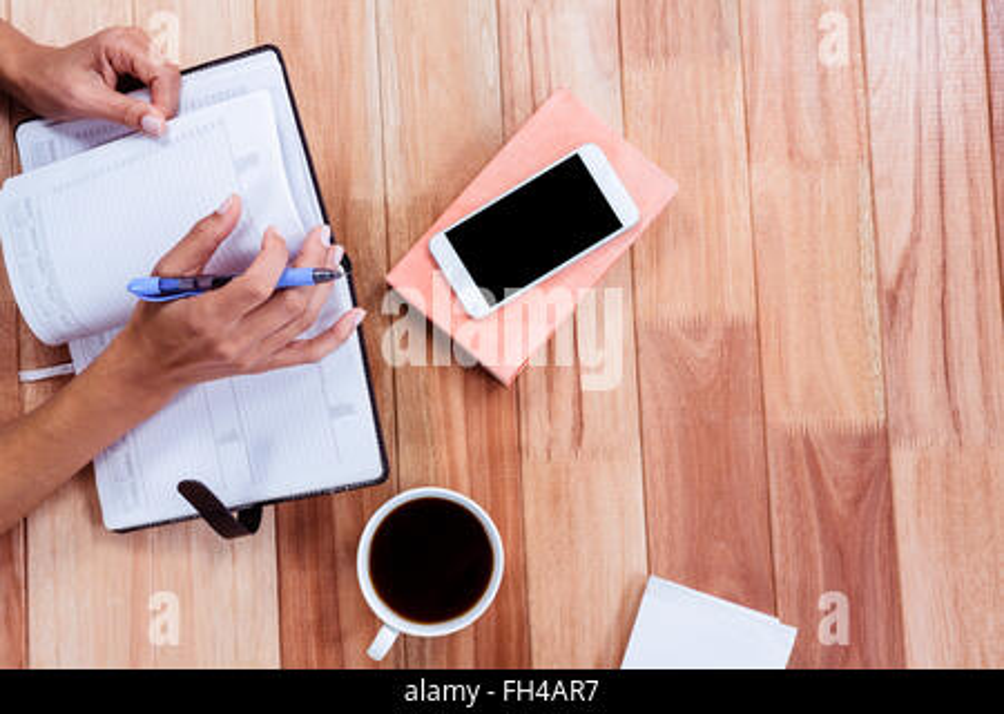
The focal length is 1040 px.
est. distance the notebook lined page @ (237, 409) to the black notebook cover @ (362, 344) (centimeters): 9.7
more distant: the blue pen @ (219, 280) or the surface at (50, 534): surface at (50, 534)
distance from camera to the pink notebook @ (563, 286) (centimeters): 73.7
viewer distance to the black notebook cover @ (362, 344) (centimeters): 71.0
the notebook lined page @ (237, 409) observed depth (centimeters): 71.4
the white mug @ (393, 616) distance from lens (centimeters): 69.5
